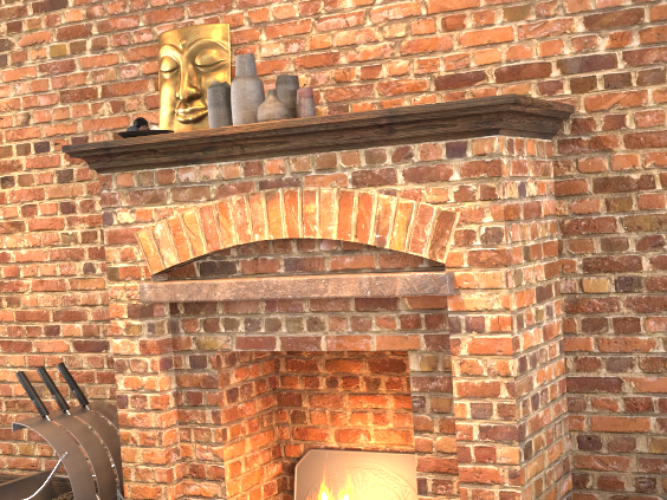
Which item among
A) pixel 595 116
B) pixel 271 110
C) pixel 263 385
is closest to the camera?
pixel 595 116

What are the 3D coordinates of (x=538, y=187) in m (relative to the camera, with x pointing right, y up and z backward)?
(0.77, 0.23, -3.87)

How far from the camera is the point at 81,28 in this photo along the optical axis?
5.21 meters

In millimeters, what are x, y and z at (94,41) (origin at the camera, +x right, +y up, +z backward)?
(-1144, 1000, -5172)

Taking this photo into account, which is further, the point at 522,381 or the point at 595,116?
the point at 595,116

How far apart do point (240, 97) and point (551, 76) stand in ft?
4.28

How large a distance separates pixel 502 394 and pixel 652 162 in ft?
3.43

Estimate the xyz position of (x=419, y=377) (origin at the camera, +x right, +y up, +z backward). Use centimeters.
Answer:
(32, -47, -388)

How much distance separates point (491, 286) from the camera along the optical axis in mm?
3602

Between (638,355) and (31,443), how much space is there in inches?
127

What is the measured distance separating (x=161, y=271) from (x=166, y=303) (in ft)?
0.53

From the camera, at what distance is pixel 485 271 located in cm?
361

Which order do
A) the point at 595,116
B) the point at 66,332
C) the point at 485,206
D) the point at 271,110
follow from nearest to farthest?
the point at 485,206 < the point at 595,116 < the point at 271,110 < the point at 66,332

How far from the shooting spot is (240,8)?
15.5 feet

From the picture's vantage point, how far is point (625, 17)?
12.6 ft

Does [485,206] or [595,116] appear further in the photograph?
[595,116]

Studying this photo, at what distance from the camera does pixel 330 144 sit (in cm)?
387

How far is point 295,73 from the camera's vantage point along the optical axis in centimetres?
460

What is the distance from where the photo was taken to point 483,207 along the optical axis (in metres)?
3.60

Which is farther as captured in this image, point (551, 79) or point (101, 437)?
point (101, 437)

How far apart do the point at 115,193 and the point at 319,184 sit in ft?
3.25

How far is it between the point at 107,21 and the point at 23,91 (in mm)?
638

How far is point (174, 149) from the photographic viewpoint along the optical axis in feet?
13.8
